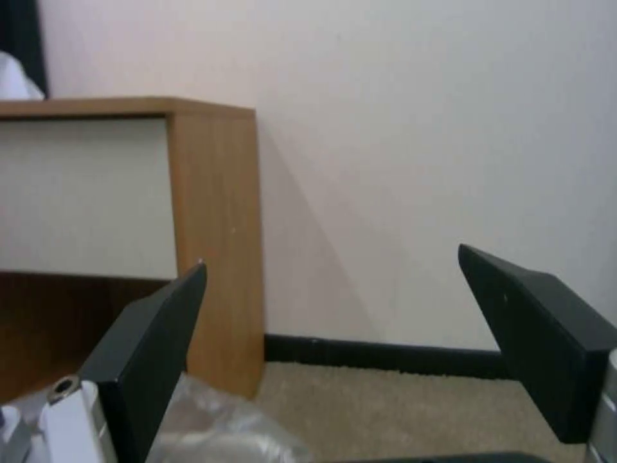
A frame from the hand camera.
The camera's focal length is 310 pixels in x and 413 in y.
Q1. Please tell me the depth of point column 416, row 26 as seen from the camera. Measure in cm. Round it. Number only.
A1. 59

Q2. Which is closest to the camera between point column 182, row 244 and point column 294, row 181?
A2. point column 182, row 244

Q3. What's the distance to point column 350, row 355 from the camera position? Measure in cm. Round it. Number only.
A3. 74

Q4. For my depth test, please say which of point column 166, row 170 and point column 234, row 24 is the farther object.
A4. point column 234, row 24

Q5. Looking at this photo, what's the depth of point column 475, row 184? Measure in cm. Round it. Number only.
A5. 63

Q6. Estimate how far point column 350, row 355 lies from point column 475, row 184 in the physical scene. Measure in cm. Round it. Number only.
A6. 39

